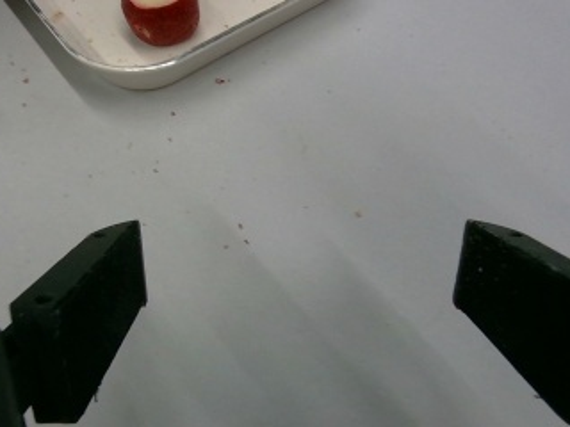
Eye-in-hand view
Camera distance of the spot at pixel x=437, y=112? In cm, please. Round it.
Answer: 17 cm.
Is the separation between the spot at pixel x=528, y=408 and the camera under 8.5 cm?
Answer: No.
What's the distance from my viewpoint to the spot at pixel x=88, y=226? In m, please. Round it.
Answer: 0.13 m.
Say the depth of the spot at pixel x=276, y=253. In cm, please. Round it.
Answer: 14 cm.
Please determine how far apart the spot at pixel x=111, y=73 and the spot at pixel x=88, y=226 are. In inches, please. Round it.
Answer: 2 in.
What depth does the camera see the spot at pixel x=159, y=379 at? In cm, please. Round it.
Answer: 12 cm.
